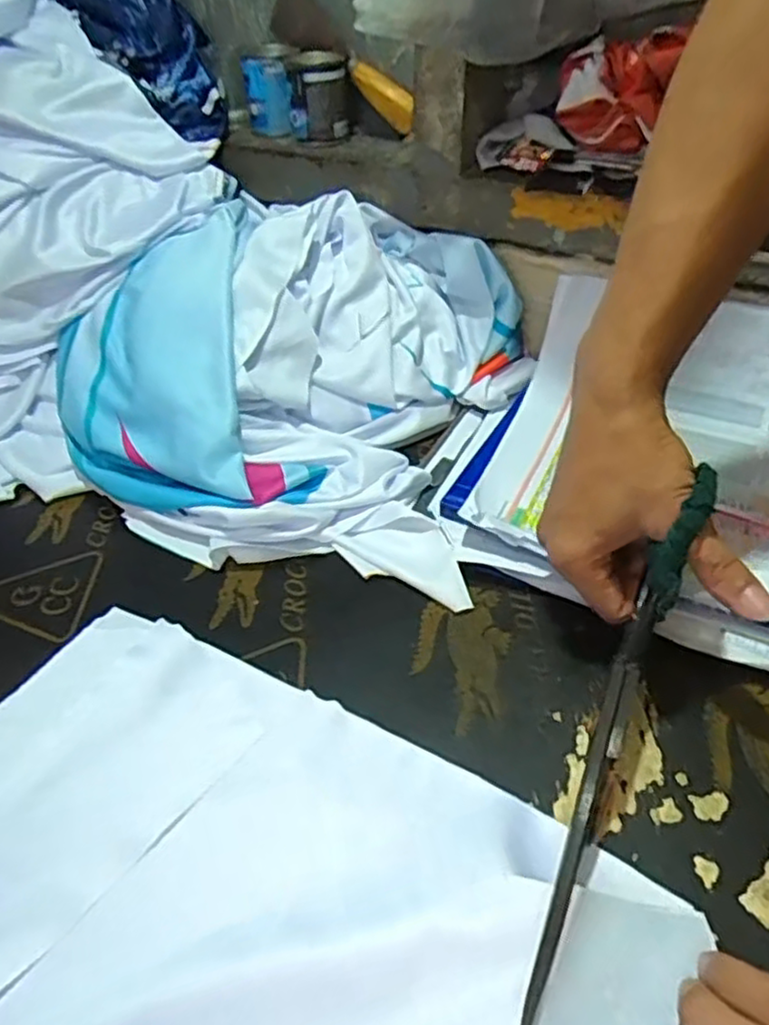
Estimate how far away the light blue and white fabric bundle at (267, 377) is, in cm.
55.7
